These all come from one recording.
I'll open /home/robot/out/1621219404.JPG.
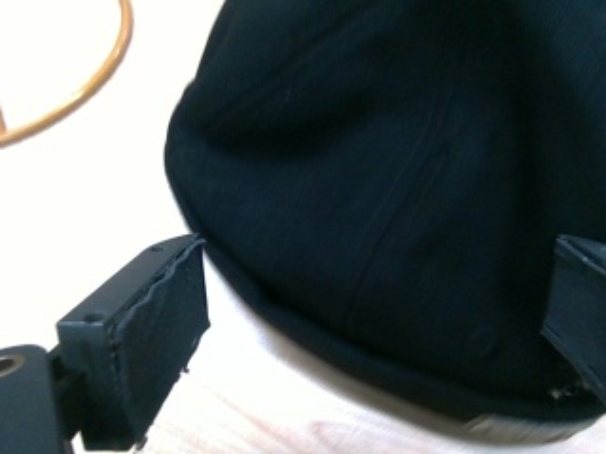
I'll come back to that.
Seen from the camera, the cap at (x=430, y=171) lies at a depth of 9.8 cm.
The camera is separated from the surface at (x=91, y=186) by 19.1 cm.
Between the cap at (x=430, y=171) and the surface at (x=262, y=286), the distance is 6.9 cm.
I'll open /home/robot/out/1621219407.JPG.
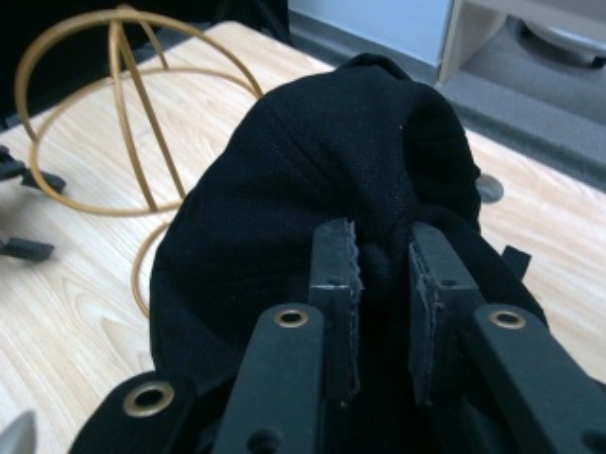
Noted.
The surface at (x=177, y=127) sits 58.2 cm from the camera.
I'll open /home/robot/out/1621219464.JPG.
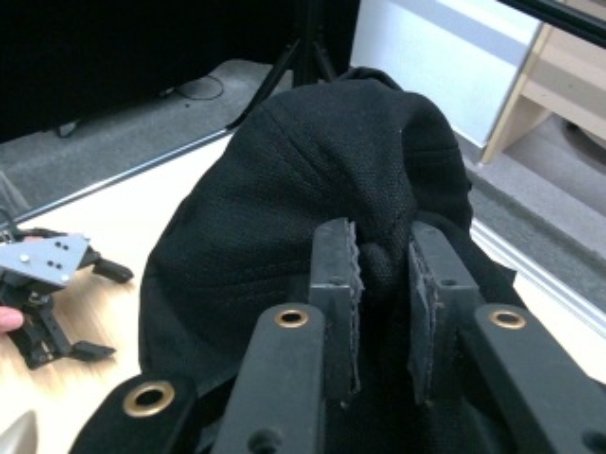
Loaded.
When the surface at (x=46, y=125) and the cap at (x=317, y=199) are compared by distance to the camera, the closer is the cap at (x=317, y=199).
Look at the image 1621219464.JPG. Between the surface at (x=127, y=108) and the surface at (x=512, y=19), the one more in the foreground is the surface at (x=512, y=19).
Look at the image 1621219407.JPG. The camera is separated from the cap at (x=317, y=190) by 11.8 cm.
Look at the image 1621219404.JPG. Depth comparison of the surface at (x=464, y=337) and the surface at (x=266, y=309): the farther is the surface at (x=266, y=309).
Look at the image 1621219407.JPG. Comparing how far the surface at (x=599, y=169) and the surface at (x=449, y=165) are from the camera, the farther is the surface at (x=599, y=169).
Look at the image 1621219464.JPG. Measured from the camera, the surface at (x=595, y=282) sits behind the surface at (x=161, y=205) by 65.5 cm.
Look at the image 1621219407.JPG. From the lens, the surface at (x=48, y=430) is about 35.2 cm away.
